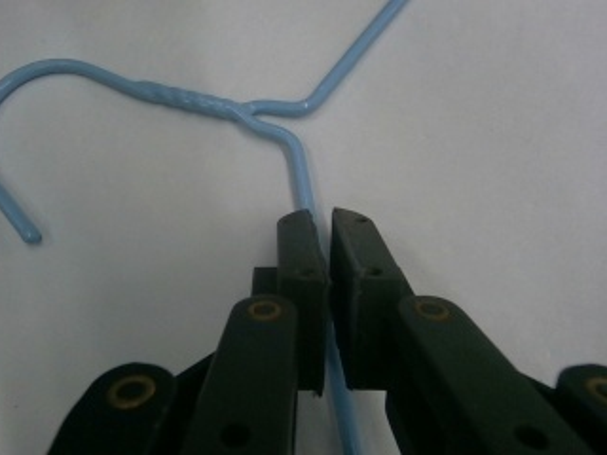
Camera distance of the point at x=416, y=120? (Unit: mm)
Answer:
Estimated at 126 mm.
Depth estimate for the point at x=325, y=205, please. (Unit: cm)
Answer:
Maybe 11.8 cm.
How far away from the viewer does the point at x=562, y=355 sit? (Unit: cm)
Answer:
The depth is 10.8 cm.
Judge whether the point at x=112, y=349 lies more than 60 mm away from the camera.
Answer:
Yes.
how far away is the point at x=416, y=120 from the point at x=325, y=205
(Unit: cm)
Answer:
That's roughly 3.9 cm.
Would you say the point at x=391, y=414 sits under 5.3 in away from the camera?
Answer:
Yes.
